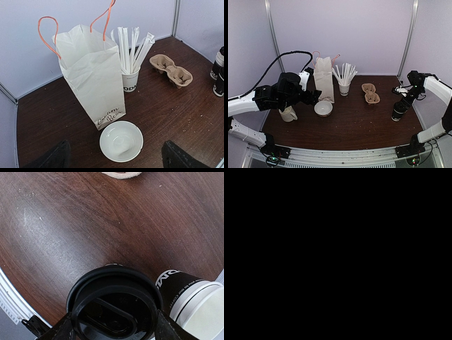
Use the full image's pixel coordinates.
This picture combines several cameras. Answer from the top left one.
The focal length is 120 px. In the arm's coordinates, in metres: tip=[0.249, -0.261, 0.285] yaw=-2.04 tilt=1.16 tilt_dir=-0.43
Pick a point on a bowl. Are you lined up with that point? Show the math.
Bowl: at (121, 140)
Spot straight below the gripper: (124, 166)
Error right in the picture: about -0.008 m
Error up in the picture: about 0.080 m
Picture right, in the arm's axes = (cos(yaw), sin(yaw)) = (cos(-2.04), sin(-2.04)) = (-0.452, -0.892)
Picture up, in the arm's axes = (-sin(yaw), cos(yaw)) = (0.892, -0.452)
Move = error right * picture right + error up * picture up = -0.008 * (-0.452, -0.892) + 0.080 * (0.892, -0.452) = (0.075, -0.029) m
New position = tip + move = (0.249, -0.261) + (0.075, -0.029) = (0.324, -0.290) m
Distance to move = sqrt(0.075^2 + (-0.029)^2) = 0.080 m
Lined up (within 0.02 m)? 0.080 >= 0.02, so no
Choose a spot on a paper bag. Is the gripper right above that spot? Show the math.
Paper bag: at (93, 87)
Spot straight below the gripper: (124, 166)
Error right in the picture: about -0.056 m
Error up in the picture: about 0.140 m
Picture right, in the arm's axes = (cos(yaw), sin(yaw)) = (cos(-2.04), sin(-2.04)) = (-0.452, -0.892)
Picture up, in the arm's axes = (-sin(yaw), cos(yaw)) = (0.892, -0.452)
Move = error right * picture right + error up * picture up = -0.056 * (-0.452, -0.892) + 0.140 * (0.892, -0.452) = (0.150, -0.013) m
New position = tip + move = (0.249, -0.261) + (0.150, -0.013) = (0.399, -0.274) m
Distance to move = sqrt(0.150^2 + (-0.013)^2) = 0.151 m
Lined up (within 0.02 m)? 0.151 >= 0.02, so no
